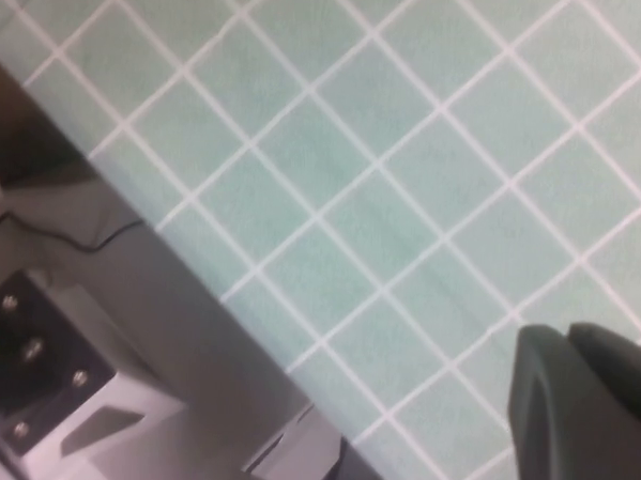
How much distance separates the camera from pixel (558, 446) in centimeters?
7.7 centimeters
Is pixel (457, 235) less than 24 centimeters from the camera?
no
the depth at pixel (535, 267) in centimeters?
30.6 centimeters
